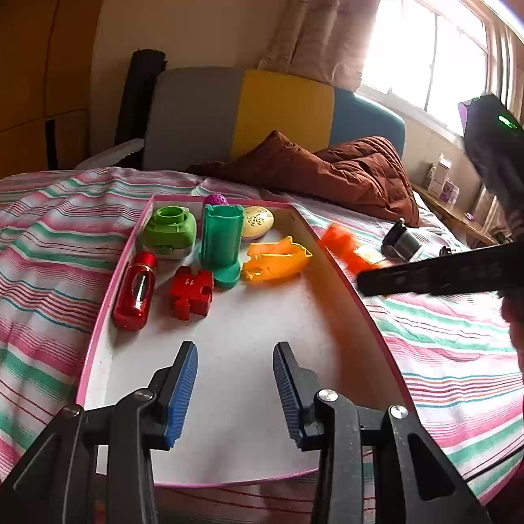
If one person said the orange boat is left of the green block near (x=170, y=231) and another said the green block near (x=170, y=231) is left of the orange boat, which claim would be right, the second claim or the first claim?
the second claim
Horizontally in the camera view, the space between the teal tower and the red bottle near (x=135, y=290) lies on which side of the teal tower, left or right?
left
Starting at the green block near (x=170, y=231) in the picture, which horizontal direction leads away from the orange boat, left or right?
left
